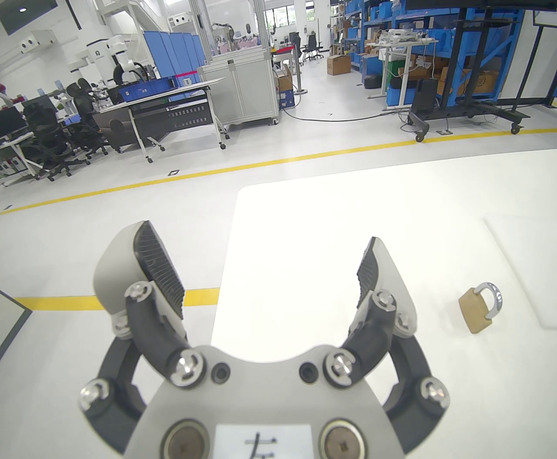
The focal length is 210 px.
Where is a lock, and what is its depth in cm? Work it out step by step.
Location: (476, 309)
Edges: (473, 288), (491, 324)
Apparent span = sqrt((491 - 473)^2 + (324 - 288)^2) = 40 px
Physical span: about 4.2 cm
Depth = focal length * physical span / apparent span = 210 * 4.2 / 40 = 22.1 cm
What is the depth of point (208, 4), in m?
2.382
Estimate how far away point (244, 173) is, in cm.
204.5
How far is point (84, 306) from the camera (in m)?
1.223
